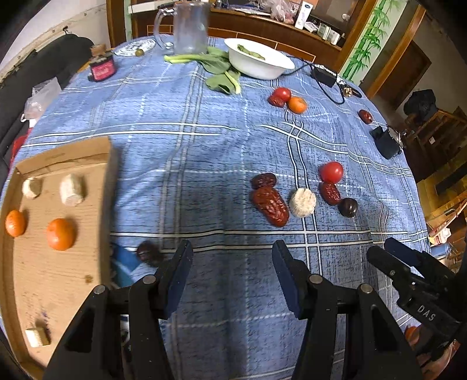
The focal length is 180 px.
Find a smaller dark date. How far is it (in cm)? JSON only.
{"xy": [263, 180], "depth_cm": 18.9}
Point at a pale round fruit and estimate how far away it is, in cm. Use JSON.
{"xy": [303, 202], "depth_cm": 17.8}
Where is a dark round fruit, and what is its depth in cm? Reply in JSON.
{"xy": [348, 207], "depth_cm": 19.4}
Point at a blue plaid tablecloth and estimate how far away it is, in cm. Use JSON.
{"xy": [181, 123], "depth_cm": 22.0}
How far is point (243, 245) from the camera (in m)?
0.17
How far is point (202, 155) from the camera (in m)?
0.19
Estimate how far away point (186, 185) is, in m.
0.19
